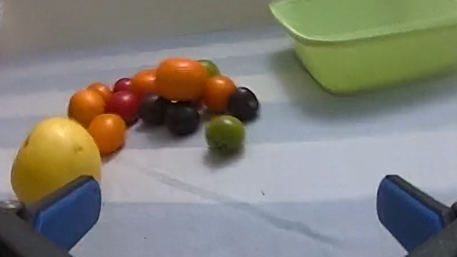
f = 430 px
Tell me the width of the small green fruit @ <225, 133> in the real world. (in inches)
About 1.0 inches, judging by the image.

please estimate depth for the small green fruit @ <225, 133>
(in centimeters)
Roughly 26.8 centimeters.

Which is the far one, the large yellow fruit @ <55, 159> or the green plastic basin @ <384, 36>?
the green plastic basin

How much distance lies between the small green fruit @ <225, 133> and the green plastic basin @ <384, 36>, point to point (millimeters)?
Approximately 129 millimeters.

